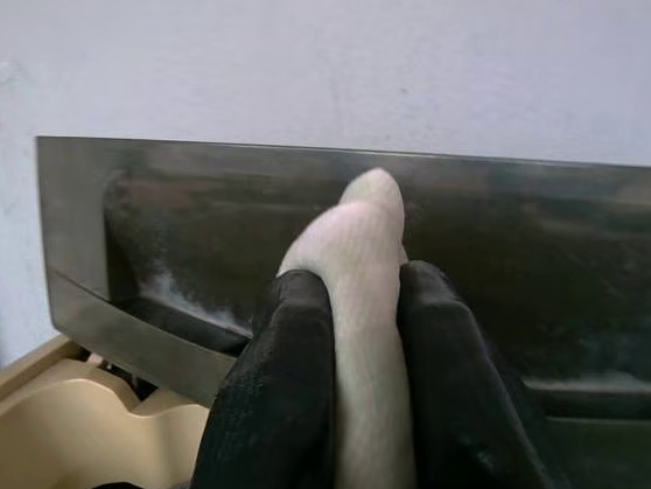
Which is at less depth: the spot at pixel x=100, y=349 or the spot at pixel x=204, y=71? spot at pixel x=100, y=349
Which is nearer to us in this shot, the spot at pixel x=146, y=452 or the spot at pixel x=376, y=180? spot at pixel x=376, y=180
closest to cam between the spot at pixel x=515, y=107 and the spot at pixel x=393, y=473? spot at pixel x=393, y=473
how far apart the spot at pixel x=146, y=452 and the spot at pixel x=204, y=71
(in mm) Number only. 296
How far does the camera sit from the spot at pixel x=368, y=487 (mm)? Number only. 60
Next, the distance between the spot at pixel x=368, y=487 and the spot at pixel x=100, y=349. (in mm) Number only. 312
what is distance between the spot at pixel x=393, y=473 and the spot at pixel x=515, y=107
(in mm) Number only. 309
